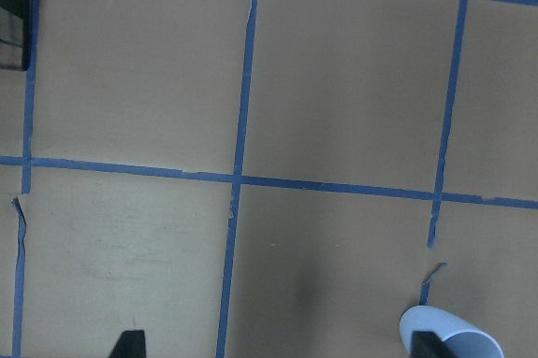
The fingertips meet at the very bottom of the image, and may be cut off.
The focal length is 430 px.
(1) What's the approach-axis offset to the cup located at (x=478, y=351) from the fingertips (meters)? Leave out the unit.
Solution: 0.286
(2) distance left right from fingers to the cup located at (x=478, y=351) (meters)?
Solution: right 0.241
